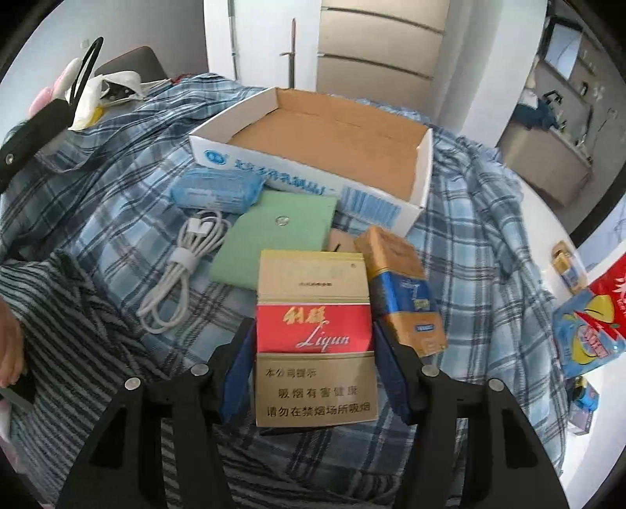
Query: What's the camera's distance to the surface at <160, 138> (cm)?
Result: 25.0
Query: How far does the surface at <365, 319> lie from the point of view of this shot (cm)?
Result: 11.3
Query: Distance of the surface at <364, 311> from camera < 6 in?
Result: Yes.
